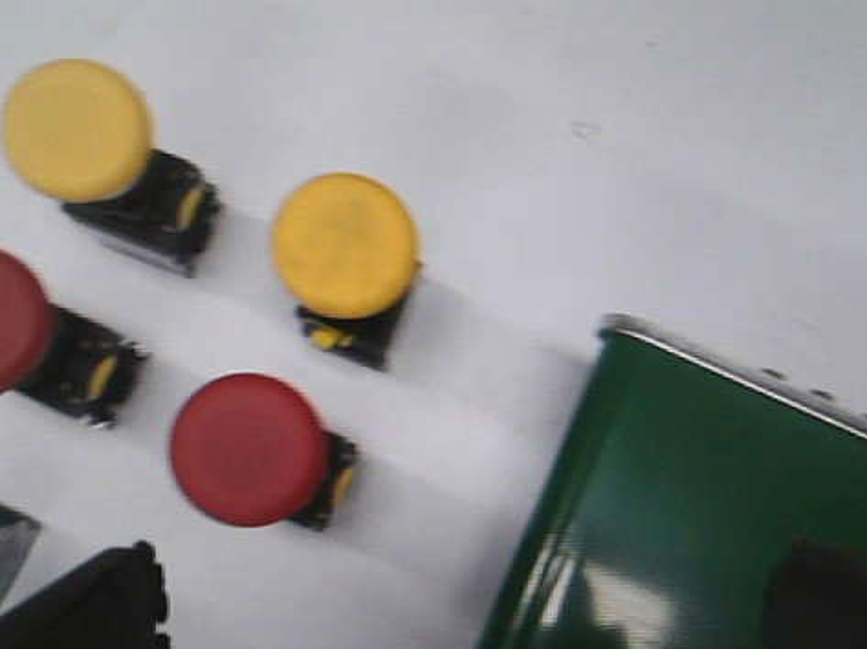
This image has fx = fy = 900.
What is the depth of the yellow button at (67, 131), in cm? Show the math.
Real span: about 3.6 cm
Endpoints: (2, 131), (149, 131)
Span in pixels = 149 - 2 = 147 px
Depth = focal length * real span / span in pixels = 900 * 3.6 / 147 = 22.0 cm
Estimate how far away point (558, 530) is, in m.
0.227
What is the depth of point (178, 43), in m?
0.316
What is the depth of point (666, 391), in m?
0.232
